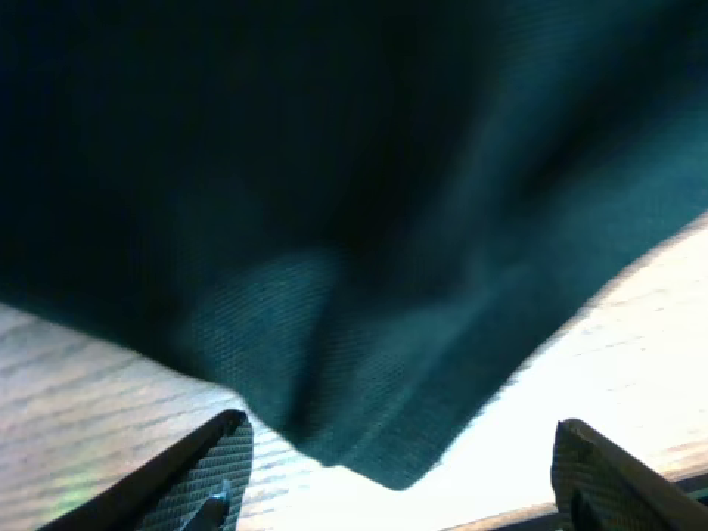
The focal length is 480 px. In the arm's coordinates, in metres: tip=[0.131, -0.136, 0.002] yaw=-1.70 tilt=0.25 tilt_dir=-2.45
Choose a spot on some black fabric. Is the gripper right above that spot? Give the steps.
Black fabric: at (317, 193)
Spot straight below the gripper: (394, 404)
Offset right in the image ≈ -0.011 m
Offset up in the image ≈ 0.047 m
Image right, in the arm's axes = (cos(yaw), sin(yaw)) = (cos(-1.70), sin(-1.70)) = (-0.129, -0.992)
Image up, in the arm's axes = (-sin(yaw), cos(yaw)) = (0.992, -0.129)
Move = offset right × image right + offset up × image up = -0.011 × (-0.129, -0.992) + 0.047 × (0.992, -0.129) = (0.048, 0.005) m
Goal = tip + move = (0.131, -0.136) + (0.048, 0.005) = (0.179, -0.131) m
Distance to move = √(0.048² + 0.005²) = 0.048 m
Lined up (within 0.02 m)? 0.048 ≥ 0.02, so no
